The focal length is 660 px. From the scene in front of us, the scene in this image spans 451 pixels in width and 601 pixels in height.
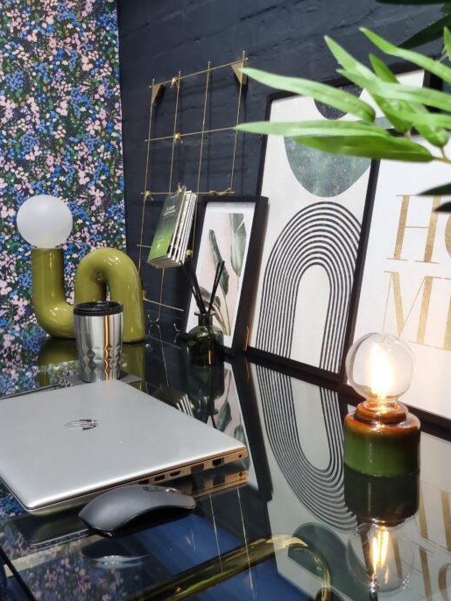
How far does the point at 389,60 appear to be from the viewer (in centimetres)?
115

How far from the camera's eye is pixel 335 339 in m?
1.16

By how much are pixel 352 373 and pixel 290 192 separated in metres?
0.57

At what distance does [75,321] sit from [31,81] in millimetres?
994

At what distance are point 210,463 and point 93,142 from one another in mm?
1505

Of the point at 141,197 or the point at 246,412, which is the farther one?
the point at 141,197

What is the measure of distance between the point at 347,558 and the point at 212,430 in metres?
0.33

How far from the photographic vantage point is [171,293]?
1.92m

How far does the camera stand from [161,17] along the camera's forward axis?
6.17ft

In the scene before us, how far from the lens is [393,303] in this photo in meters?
1.05

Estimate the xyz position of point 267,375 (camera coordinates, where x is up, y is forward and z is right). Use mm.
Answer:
(-141, 1252, 79)

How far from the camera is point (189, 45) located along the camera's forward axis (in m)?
1.77

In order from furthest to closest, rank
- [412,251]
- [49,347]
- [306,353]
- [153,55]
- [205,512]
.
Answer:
1. [153,55]
2. [49,347]
3. [306,353]
4. [412,251]
5. [205,512]

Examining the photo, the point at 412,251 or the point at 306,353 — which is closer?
the point at 412,251

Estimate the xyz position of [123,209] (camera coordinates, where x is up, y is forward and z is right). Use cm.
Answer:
(30, 219, -33)

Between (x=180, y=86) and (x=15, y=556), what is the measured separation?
145 cm

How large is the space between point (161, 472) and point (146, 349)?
73 centimetres

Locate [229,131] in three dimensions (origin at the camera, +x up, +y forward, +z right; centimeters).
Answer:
(42, 165, 1)

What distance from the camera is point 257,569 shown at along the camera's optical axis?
598 millimetres

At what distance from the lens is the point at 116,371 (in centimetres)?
127

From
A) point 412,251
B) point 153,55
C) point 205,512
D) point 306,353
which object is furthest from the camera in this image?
point 153,55

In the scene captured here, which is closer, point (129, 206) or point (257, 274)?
point (257, 274)

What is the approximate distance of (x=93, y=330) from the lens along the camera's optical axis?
4.17 feet
